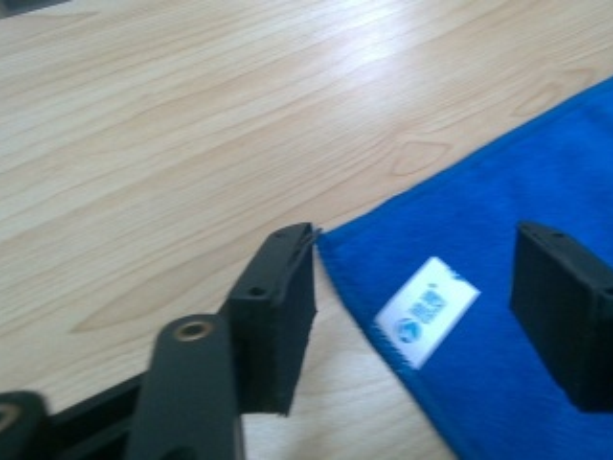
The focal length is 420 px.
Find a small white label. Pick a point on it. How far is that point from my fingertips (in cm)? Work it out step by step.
Where the fingertips would meet: at (405, 257), depth ≈ 11.4 cm
Small white label: at (418, 317), depth ≈ 14.3 cm
Forward = object depth − fingertip depth = 14.3 − 11.4 = 2.9 cm
Right of the fingertips ≈ 0.7 cm
Down from the fingertips ≈ 2.3 cm
Straight-line distance = √(forward² + right² + down²) = √(2.9² + 0.7² + 2.3²) = 3.8 cm
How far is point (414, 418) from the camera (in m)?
0.127
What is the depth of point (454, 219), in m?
0.162
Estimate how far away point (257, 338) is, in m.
0.070
